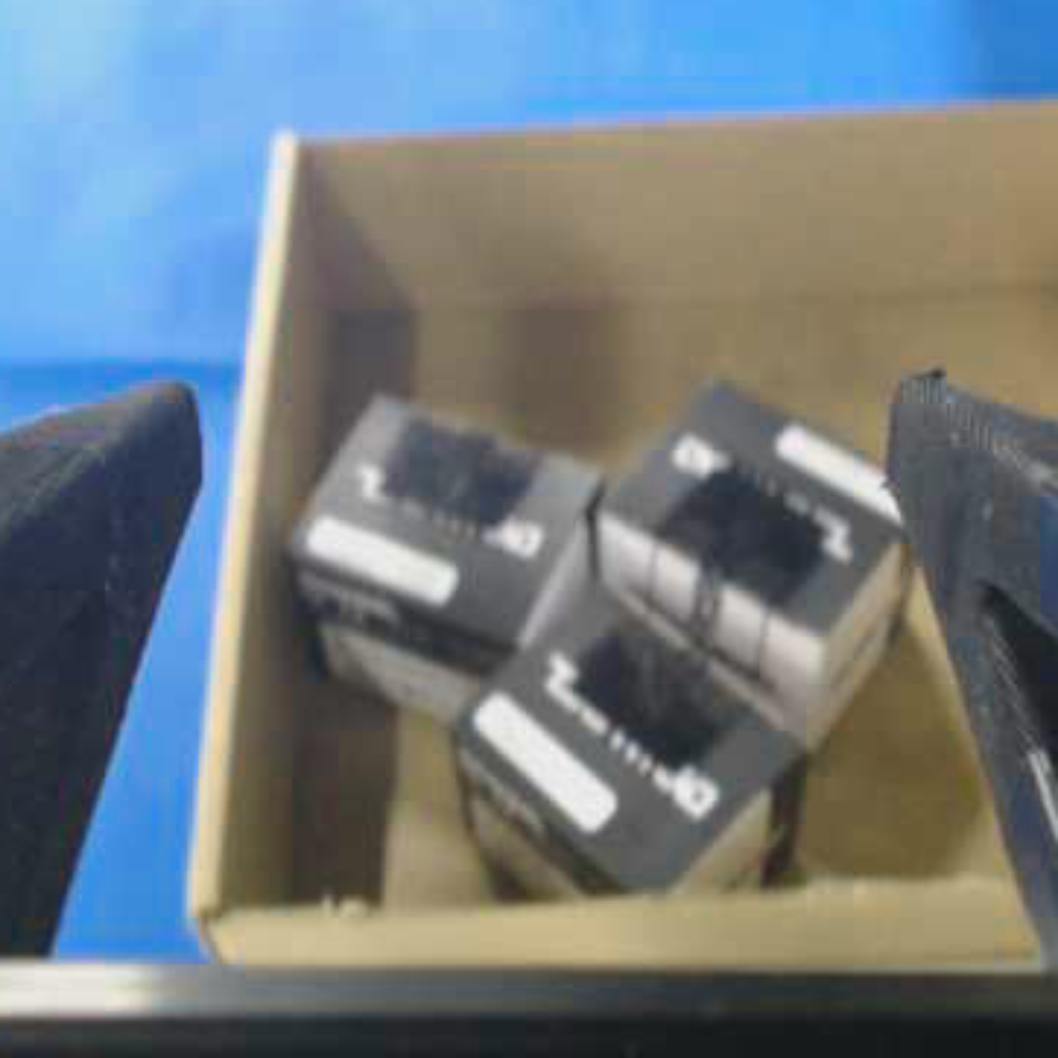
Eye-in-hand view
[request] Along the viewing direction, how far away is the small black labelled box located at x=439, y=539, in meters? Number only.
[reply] 0.419
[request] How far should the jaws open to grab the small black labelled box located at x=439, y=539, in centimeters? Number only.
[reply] 6.2
